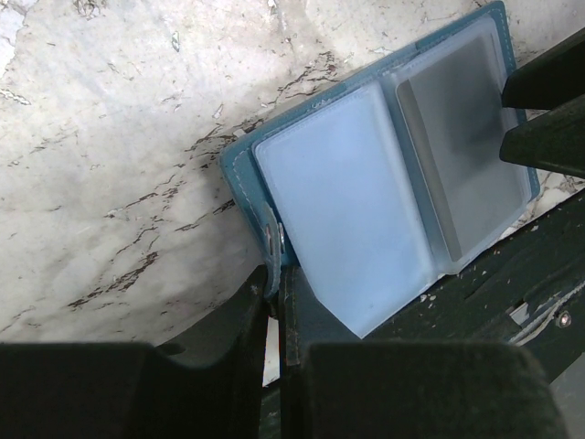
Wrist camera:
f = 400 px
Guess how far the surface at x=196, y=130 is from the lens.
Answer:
The surface at x=196, y=130 sits about 132 millimetres away.
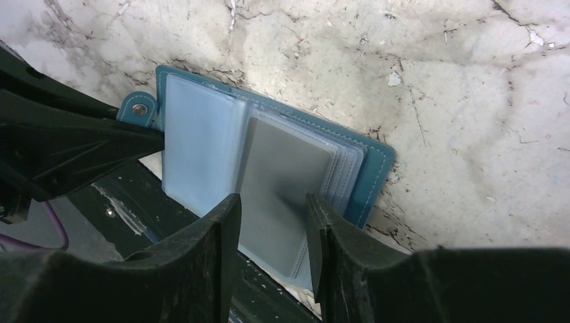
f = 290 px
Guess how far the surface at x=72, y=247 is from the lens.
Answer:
The surface at x=72, y=247 sits about 386 millimetres away.
